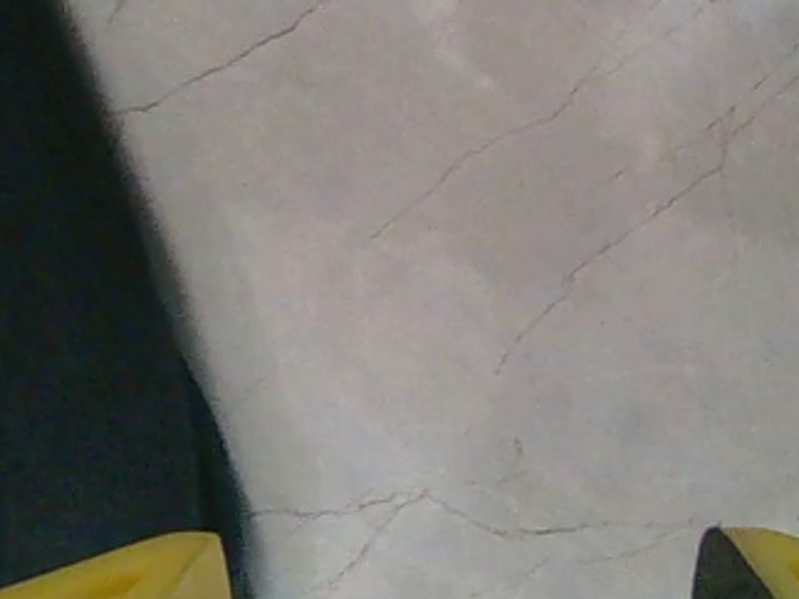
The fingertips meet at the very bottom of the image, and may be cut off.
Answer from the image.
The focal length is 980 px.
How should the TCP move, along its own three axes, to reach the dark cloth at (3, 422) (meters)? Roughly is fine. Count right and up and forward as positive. [-0.09, -0.05, 0.08]
